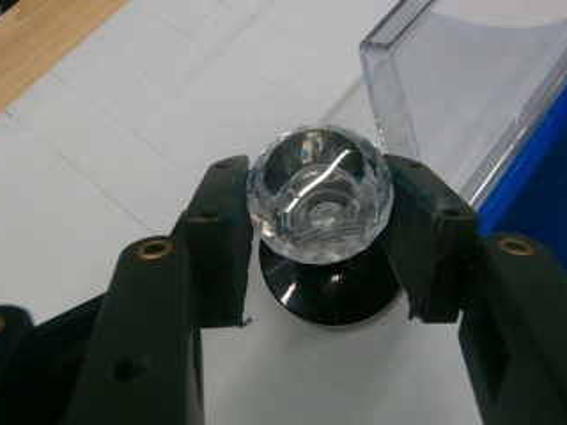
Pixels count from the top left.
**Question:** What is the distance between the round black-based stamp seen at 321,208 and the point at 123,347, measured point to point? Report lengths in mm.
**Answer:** ~55 millimeters

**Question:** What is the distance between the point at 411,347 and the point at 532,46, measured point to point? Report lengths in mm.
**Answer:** ~151 millimeters

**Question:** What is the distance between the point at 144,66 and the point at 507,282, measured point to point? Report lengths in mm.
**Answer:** ~202 millimeters

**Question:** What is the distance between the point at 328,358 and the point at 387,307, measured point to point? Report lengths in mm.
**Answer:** ~33 millimeters

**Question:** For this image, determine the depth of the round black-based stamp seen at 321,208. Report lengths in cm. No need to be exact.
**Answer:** ~9 centimeters

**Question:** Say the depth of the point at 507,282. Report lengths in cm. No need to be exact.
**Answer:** ~6 centimeters

